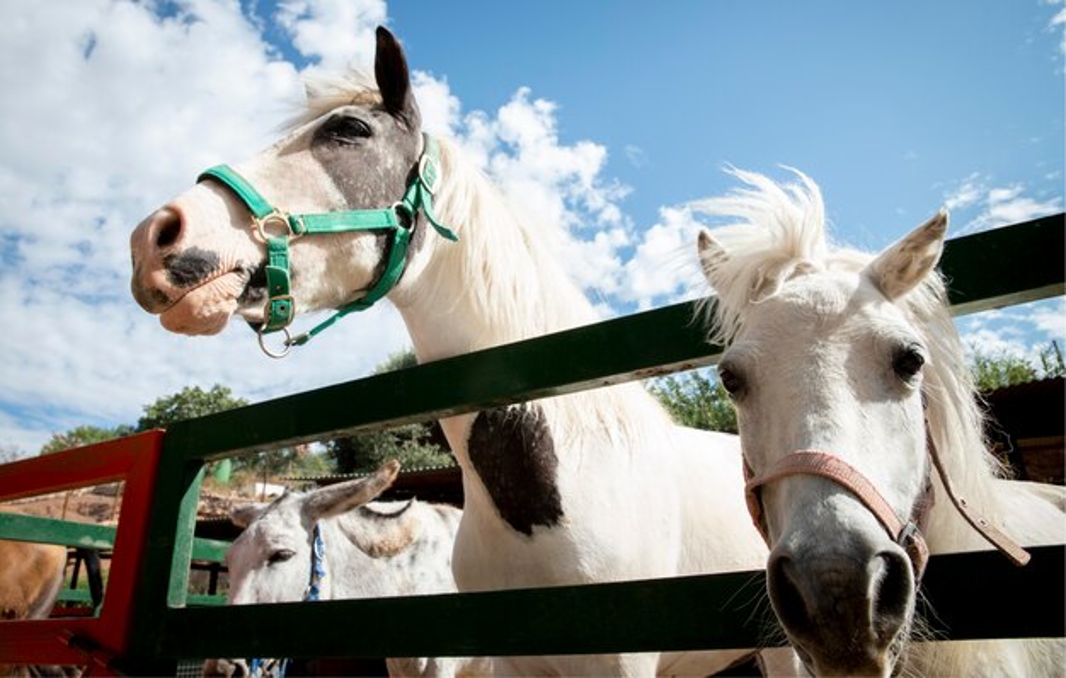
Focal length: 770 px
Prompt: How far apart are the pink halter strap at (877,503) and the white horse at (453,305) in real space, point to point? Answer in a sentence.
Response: That's roughly 0.82 m.

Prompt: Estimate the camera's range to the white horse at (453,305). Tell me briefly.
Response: 1.39 m.

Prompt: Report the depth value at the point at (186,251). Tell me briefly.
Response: Roughly 1.08 m from the viewpoint.

